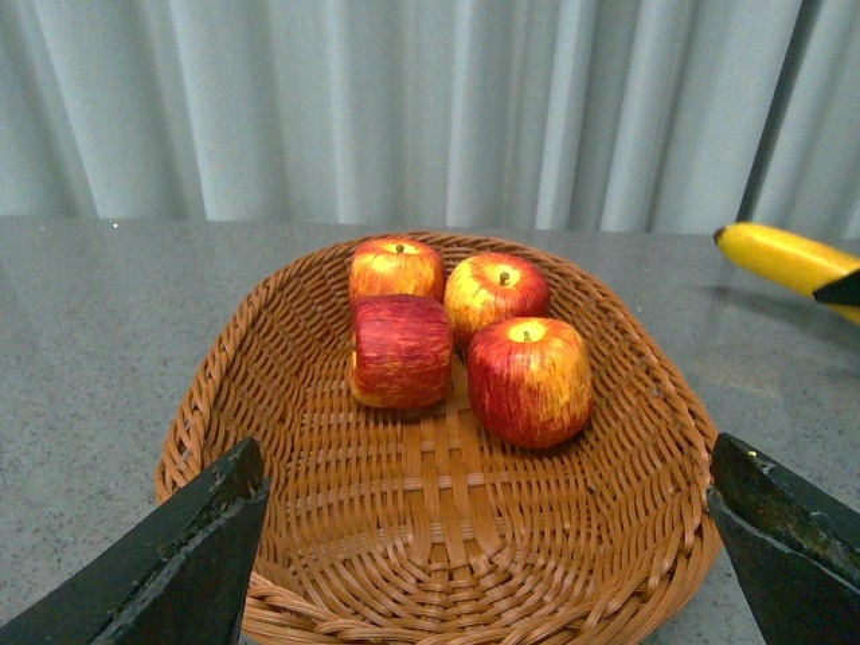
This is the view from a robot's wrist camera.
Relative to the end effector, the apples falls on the right.
